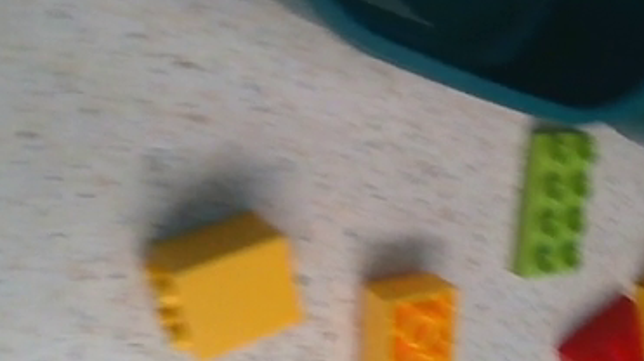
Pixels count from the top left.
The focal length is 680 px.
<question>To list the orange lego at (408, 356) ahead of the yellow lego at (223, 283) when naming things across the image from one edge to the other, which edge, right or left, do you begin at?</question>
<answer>Right</answer>
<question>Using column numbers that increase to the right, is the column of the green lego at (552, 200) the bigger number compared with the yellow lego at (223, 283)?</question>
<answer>Yes</answer>
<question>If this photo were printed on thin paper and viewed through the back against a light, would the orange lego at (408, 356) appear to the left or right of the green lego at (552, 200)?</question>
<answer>Right</answer>
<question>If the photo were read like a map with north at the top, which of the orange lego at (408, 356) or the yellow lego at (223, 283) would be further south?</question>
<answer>The orange lego</answer>
